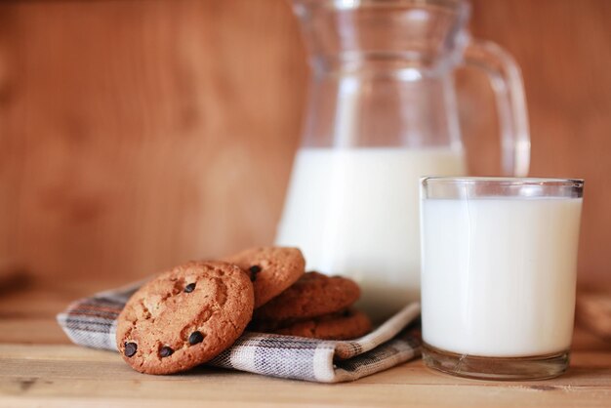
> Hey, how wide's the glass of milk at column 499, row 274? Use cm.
7.0 centimeters
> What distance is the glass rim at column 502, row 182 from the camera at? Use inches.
21.0 inches
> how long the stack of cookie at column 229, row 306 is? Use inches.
4.6 inches
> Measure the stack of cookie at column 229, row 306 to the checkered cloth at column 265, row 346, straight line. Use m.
0.025 meters
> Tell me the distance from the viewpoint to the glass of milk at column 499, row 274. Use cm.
53.7 centimeters
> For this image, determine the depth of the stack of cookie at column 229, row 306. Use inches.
21.2 inches
